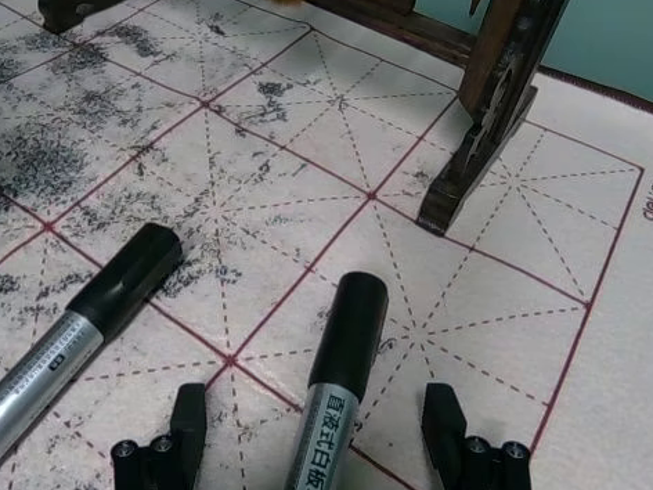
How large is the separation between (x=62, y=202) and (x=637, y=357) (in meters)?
0.24

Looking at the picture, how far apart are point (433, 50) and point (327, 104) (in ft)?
0.23

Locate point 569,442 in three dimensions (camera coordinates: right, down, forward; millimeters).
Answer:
(80, 65, 187)

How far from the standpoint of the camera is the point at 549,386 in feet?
0.65

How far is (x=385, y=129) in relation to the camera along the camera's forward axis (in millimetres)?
279

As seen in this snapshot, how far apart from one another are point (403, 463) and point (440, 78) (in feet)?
0.71

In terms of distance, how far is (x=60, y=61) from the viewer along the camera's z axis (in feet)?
0.96

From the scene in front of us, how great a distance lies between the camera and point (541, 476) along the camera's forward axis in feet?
0.59

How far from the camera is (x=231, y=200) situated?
24.0 cm

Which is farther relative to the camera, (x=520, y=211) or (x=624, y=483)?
(x=520, y=211)

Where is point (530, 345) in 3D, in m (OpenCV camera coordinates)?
(0.076, 0.037, 0.209)

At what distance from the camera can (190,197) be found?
23.9 centimetres

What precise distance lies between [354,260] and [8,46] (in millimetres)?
240

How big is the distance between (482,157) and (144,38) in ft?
0.69

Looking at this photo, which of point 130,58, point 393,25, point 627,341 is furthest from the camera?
point 130,58

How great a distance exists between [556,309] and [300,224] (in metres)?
0.11

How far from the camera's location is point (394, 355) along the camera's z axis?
20.2cm

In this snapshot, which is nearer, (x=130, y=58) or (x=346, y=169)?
(x=346, y=169)

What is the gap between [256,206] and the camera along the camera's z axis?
0.785 ft

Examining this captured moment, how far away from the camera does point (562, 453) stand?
18.5 centimetres

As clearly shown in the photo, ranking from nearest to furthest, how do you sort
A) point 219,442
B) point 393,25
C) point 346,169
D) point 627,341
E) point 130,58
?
1. point 219,442
2. point 627,341
3. point 393,25
4. point 346,169
5. point 130,58

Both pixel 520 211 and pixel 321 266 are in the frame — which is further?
pixel 520 211

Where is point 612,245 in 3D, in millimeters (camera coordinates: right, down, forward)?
(124, 0, 244)
